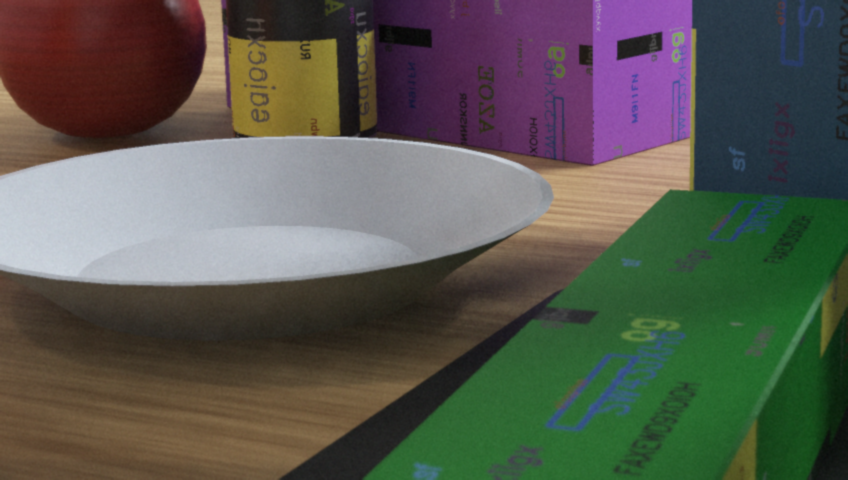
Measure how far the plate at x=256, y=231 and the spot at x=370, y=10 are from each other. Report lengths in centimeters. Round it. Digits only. 15
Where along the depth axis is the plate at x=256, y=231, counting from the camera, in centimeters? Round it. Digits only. 49
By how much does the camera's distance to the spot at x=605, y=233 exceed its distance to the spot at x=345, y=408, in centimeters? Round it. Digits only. 13
